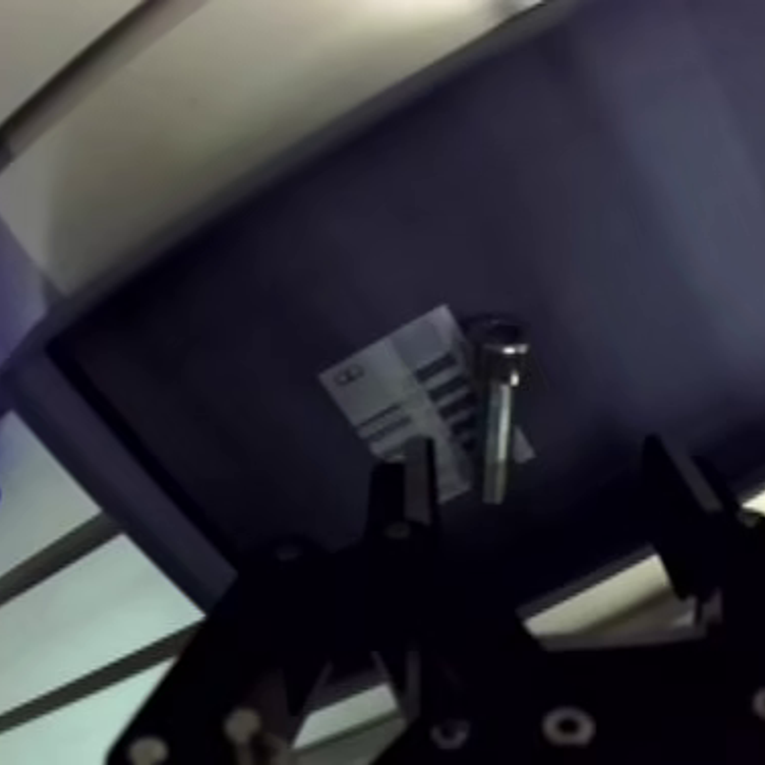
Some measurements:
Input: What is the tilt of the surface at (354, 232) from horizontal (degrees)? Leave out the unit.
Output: 1
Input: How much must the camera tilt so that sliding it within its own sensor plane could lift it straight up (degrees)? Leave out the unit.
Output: 62
